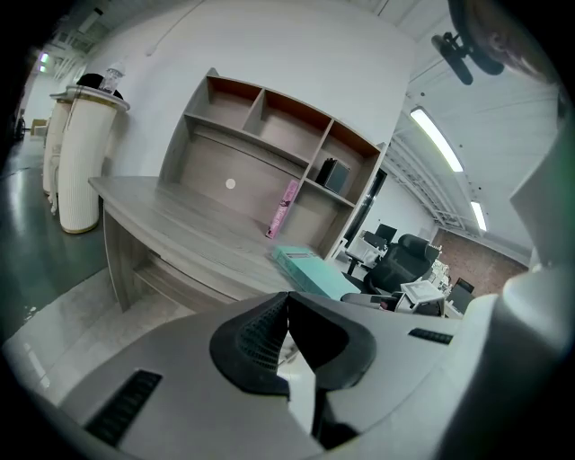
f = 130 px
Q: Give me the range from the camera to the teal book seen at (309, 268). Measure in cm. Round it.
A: 36 cm
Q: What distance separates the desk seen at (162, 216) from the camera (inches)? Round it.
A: 11 in
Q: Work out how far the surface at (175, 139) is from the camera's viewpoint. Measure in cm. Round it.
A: 44 cm
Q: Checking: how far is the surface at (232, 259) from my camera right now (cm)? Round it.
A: 30 cm
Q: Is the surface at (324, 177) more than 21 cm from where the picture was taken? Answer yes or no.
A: Yes
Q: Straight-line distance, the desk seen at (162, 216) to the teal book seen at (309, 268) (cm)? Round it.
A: 43 cm
